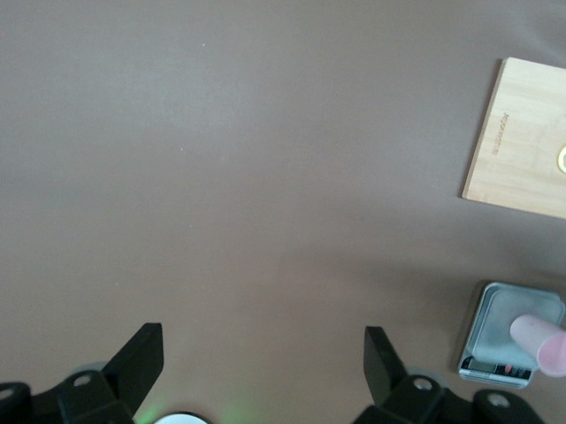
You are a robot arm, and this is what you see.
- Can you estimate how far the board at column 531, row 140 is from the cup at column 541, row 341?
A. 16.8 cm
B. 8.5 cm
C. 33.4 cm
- C. 33.4 cm
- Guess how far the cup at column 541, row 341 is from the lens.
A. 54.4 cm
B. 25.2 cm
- A. 54.4 cm
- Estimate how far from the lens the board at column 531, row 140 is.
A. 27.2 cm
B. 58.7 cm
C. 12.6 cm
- B. 58.7 cm
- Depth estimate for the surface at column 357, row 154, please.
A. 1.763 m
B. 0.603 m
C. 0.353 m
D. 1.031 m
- B. 0.603 m
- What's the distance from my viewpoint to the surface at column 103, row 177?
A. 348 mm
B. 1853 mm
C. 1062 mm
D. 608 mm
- D. 608 mm
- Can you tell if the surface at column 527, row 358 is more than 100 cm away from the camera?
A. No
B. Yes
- A. No
